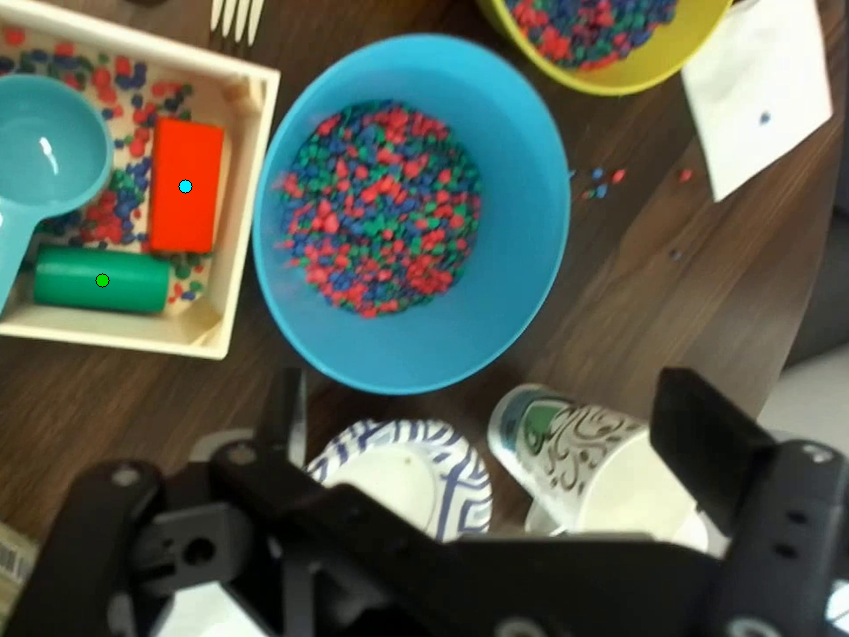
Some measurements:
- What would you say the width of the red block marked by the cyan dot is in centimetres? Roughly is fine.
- 3 centimetres.
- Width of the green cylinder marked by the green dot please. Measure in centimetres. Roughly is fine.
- 3 centimetres.
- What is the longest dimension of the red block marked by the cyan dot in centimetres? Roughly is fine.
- 6 centimetres.
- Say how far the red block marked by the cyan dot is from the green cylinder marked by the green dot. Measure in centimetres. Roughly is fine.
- 6 centimetres.
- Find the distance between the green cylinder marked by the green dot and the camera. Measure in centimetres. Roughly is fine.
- 31 centimetres.
